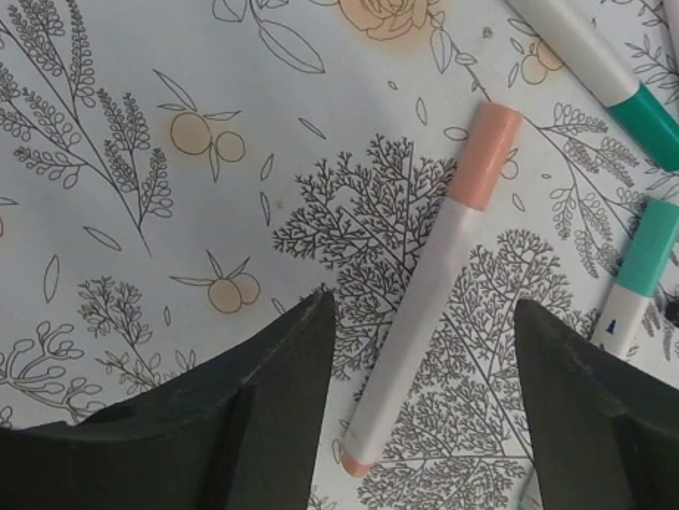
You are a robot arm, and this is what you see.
The green cap near (663, 218) sits 18.2 centimetres from the camera.
The longest side of the green cap near (663, 218) is approximately 2.9 centimetres.
For the green cap near (663, 218), the width is 1.2 centimetres.
